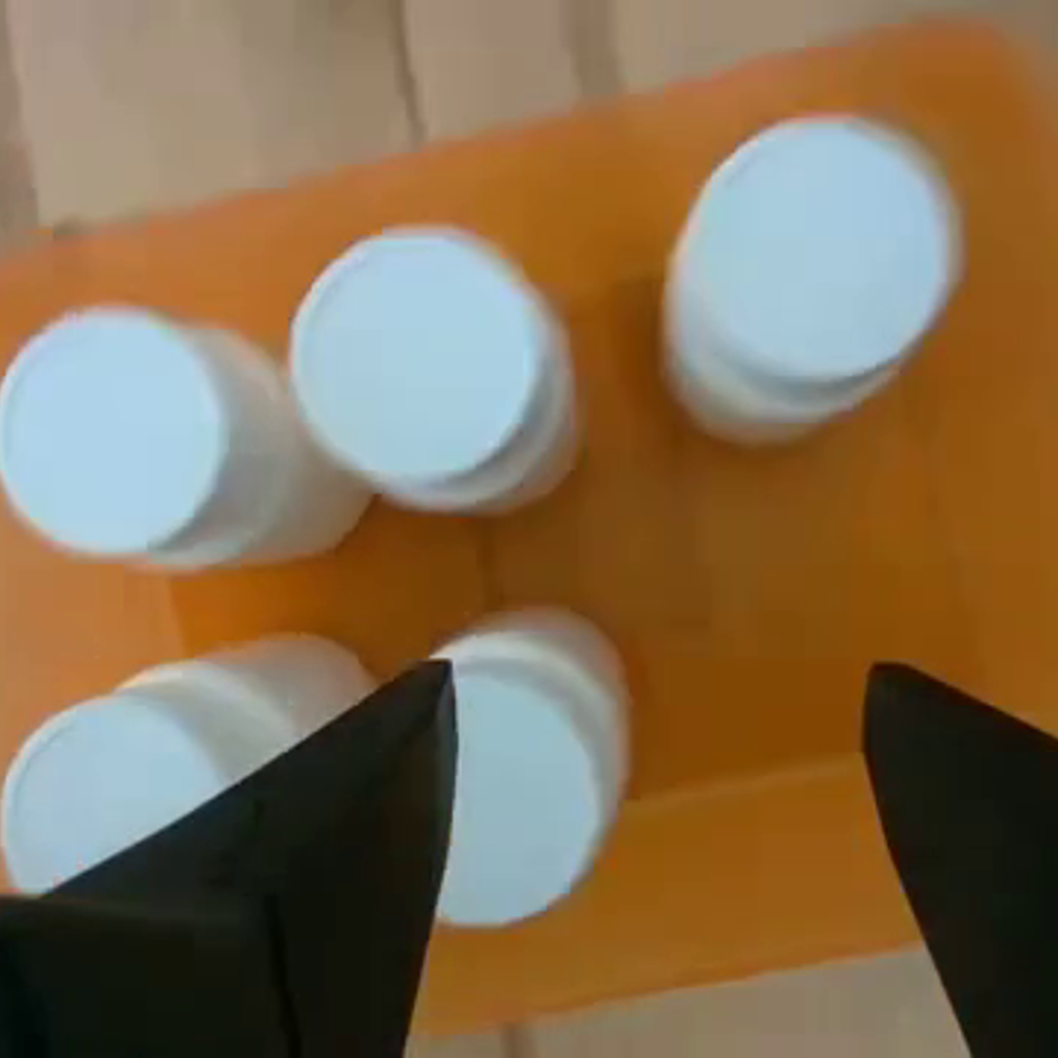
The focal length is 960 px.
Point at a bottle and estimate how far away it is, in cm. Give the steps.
Position in the image: (812, 248)
Opposite edges: (689, 218), (919, 343)
Span in the image = sqrt((919 - 689)^2 + (343 - 218)^2) = 262 px
Physical span: about 3.5 cm
Depth = focal length * physical span / span in the image = 960 * 3.5 / 262 = 12.8 cm
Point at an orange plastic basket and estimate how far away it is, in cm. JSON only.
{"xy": [1012, 559], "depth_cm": 19.7}
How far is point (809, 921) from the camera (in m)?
0.143
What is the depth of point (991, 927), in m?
0.080
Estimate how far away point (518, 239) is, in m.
0.202
